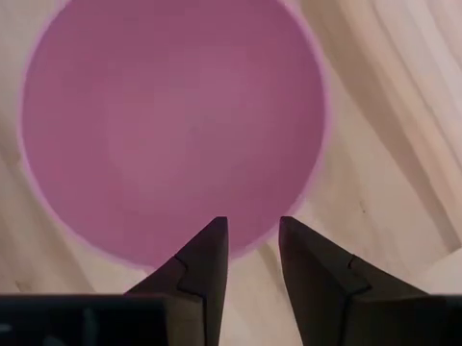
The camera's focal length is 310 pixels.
Prompt: Could you estimate how far the pink bowl at <176, 110> is from the fingertips of the gripper (inches)? Roughly is fine.
Response: 6

